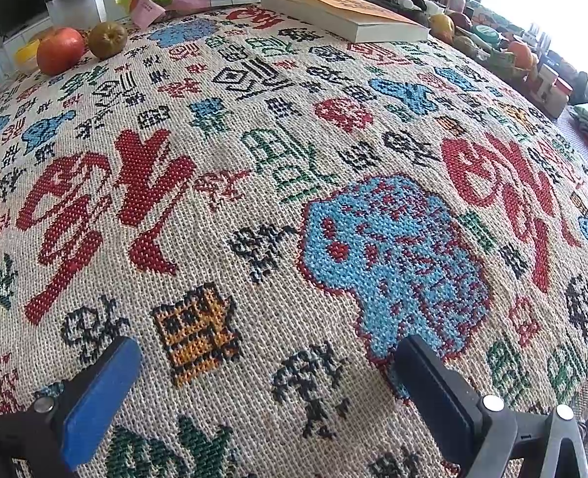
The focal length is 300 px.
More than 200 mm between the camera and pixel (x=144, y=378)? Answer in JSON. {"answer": false}
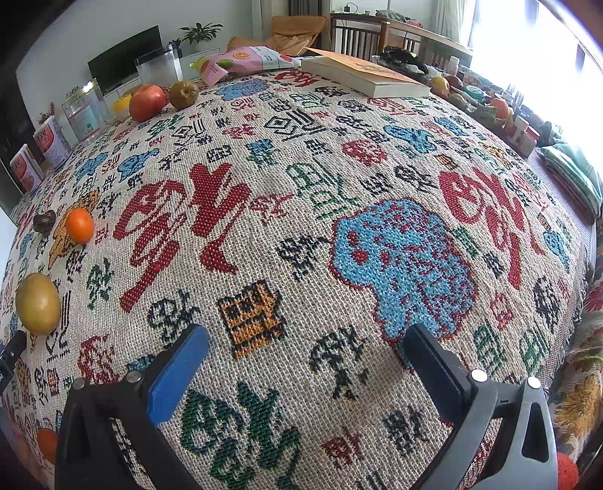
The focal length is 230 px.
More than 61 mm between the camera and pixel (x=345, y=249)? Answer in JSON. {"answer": true}
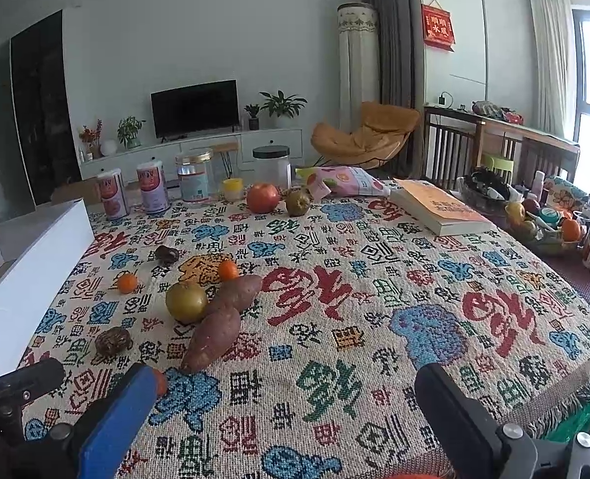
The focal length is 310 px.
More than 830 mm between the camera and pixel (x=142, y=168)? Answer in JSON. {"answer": false}
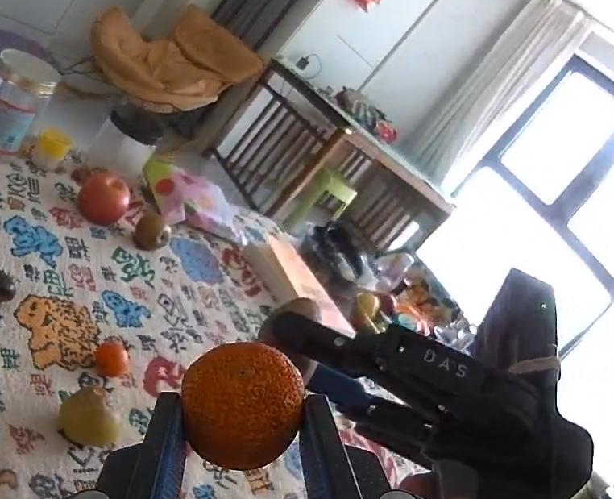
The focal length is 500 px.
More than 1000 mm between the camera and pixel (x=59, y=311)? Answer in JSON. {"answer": false}
